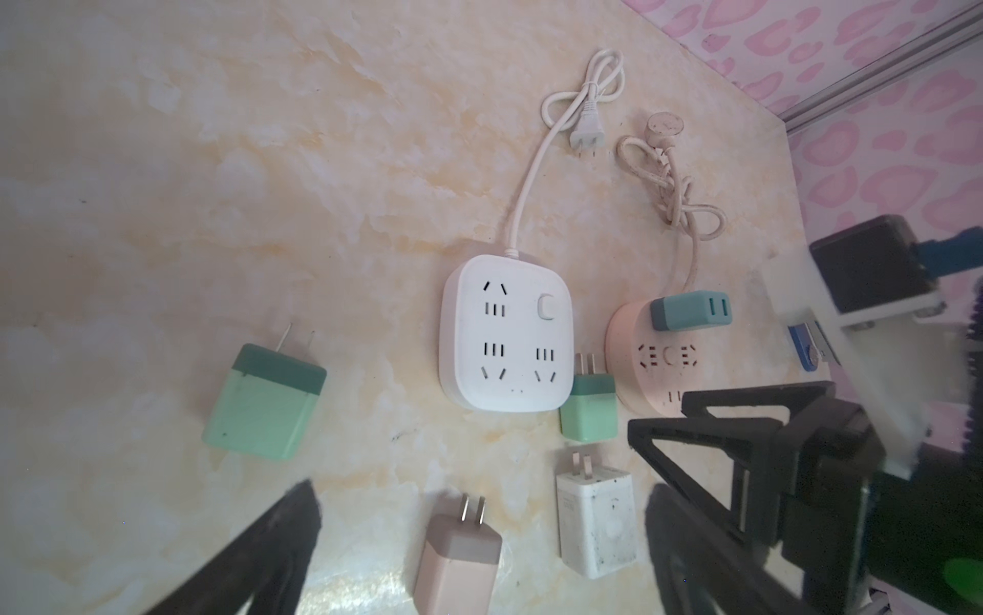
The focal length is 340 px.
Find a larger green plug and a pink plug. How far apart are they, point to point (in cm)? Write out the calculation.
Larger green plug: pixel (266, 404), depth ≈ 16.6 cm
Pink plug: pixel (457, 559), depth ≈ 19.5 cm
Gap in the image plane ≈ 12.7 cm
Depth gap = 19.5 − 16.6 = 2.9 cm
Straight-line distance = √(gap in the image plane² + depth gap²) = √(12.7² + 2.9²) = 13.0 cm
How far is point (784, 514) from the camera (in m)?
0.140
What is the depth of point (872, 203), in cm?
55.4
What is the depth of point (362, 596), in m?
0.193
